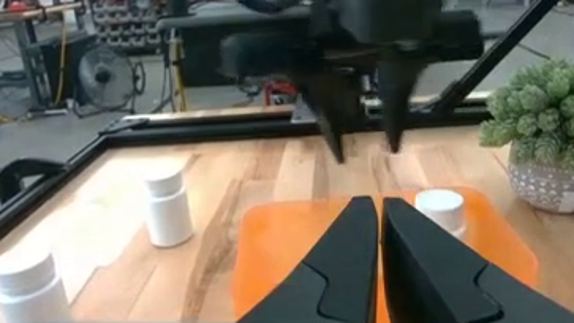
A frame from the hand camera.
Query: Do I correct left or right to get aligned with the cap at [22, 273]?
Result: left
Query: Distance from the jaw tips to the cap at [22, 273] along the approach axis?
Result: about 16.4 cm
